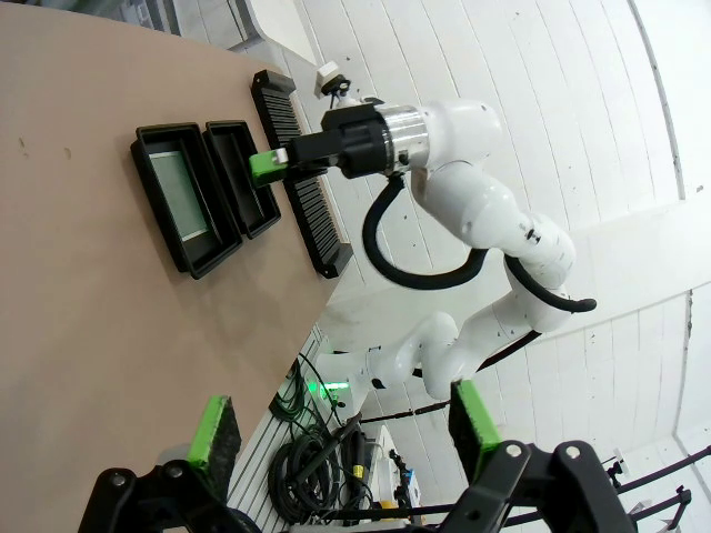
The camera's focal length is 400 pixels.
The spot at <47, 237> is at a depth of 0.3 m.
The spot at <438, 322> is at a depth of 1.0 m.
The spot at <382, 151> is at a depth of 0.5 m.
